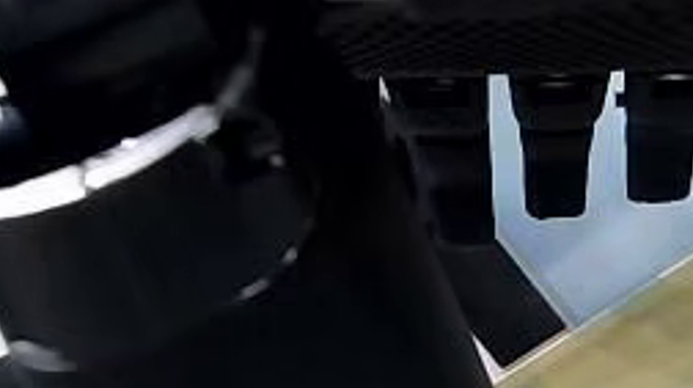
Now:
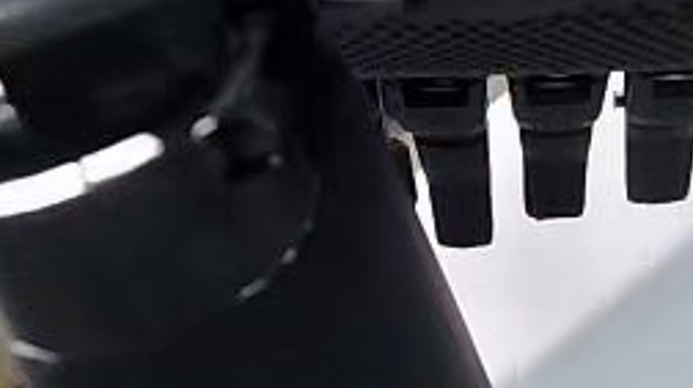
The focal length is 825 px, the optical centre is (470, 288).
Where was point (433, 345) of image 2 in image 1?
on the gripper
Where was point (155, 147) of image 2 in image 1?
moved
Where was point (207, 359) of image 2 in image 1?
on the gripper
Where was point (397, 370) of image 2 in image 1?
on the gripper
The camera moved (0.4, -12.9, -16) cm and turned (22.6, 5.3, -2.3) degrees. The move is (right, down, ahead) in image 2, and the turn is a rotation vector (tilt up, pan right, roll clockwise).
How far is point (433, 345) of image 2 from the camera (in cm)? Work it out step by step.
Match in image 1: it moves with the camera, so can't triangulate
Depth by eye ≈ 7.2 cm
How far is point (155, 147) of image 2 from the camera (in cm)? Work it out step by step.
Match in image 1: it moved, so can't triangulate
Depth by eye ≈ 5.6 cm
